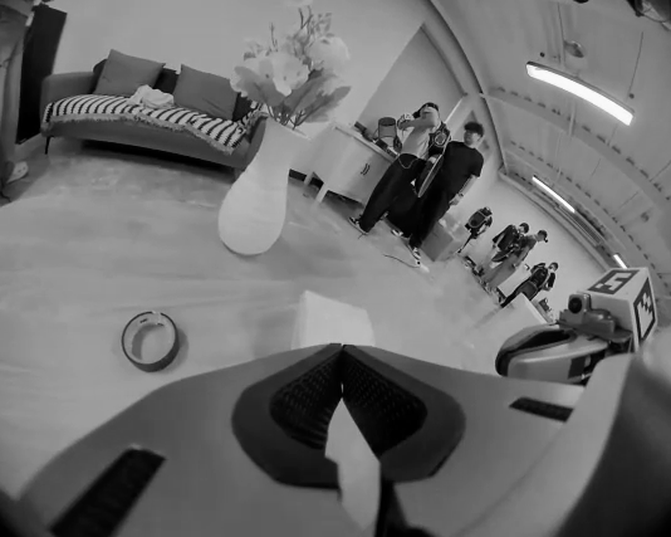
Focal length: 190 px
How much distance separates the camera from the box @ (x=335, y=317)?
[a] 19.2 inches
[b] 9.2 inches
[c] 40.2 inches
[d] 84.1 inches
b
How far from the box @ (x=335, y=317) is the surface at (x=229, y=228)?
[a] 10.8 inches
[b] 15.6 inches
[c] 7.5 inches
c
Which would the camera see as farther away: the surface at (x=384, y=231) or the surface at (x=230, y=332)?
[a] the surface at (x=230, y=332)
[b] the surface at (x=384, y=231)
b
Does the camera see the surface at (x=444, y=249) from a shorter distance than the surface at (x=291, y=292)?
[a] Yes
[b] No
b
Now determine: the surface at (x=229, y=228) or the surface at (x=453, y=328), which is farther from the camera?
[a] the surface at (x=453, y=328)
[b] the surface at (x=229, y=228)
a
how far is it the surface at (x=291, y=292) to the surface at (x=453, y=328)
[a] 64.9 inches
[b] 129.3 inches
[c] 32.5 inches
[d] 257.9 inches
a
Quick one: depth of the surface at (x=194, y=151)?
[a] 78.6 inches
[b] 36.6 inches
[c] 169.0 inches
b
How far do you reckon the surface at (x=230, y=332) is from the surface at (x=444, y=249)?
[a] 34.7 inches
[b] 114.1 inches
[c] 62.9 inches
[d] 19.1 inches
b
